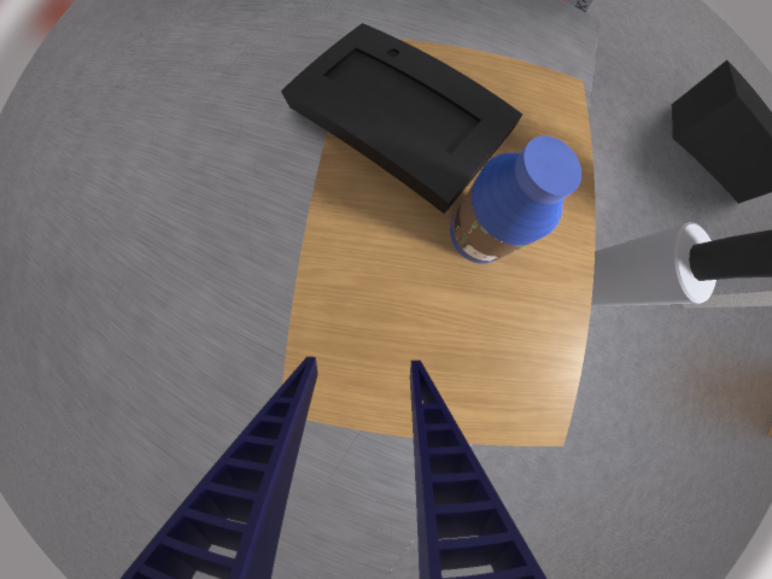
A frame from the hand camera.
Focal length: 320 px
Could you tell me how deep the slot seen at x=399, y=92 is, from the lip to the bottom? 5 mm
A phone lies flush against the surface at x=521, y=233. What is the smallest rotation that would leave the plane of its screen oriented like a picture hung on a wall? 25 degrees
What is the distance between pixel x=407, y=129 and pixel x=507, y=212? 131 mm
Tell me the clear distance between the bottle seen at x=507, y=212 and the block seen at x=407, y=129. 7 mm
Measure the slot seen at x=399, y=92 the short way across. 46 mm
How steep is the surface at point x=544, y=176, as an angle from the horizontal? 0 degrees
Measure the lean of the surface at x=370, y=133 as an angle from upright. 90 degrees
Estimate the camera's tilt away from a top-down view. 4 degrees
